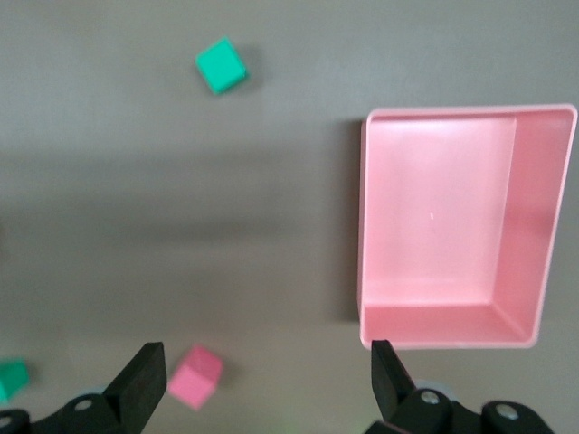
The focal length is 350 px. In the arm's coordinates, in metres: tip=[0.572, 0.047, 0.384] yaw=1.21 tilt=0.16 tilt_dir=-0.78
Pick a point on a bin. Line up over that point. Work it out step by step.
Bin: at (363, 234)
Spot straight below the gripper: (298, 191)
Offset right in the picture ≈ 0.089 m
Offset up in the picture ≈ -0.043 m
Picture right, in the arm's axes = (cos(yaw), sin(yaw)) = (cos(1.21), sin(1.21)) = (0.353, 0.936)
Picture up, in the arm's axes = (-sin(yaw), cos(yaw)) = (-0.936, 0.353)
Move = offset right · picture right + offset up · picture up = 0.089 · (0.353, 0.936) + (-0.043) · (-0.936, 0.353) = (0.072, 0.068) m
Goal = tip + move = (0.572, 0.047) + (0.072, 0.068) = (0.644, 0.115) m
Distance to move = √(0.072² + 0.068²) = 0.099 m
Lined up to begin with (within 0.02 m)? 0.099 ≥ 0.02, so no
